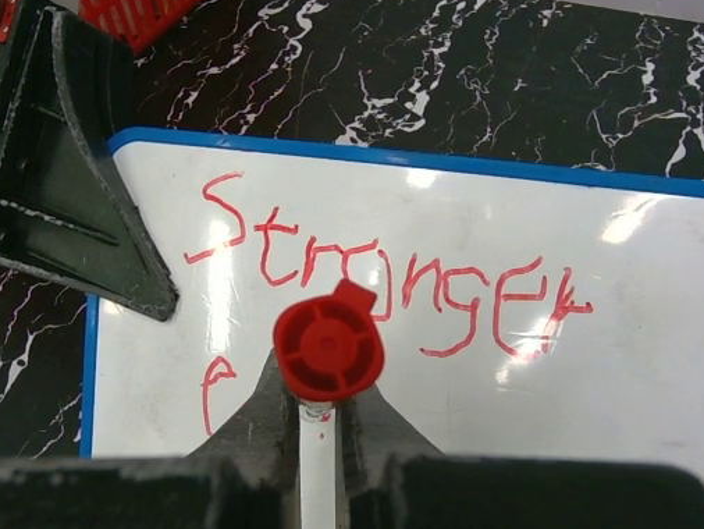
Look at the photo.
the spot at (109, 194) or the spot at (46, 297) farther away ... The spot at (46, 297).
the spot at (188, 142)/the spot at (278, 66) closer to camera ... The spot at (188, 142).
distance from the spot at (81, 284) to the spot at (278, 66) ... 34.5 centimetres.
estimated 3D distance, the spot at (176, 412) to the spot at (109, 194) ... 9.5 centimetres.
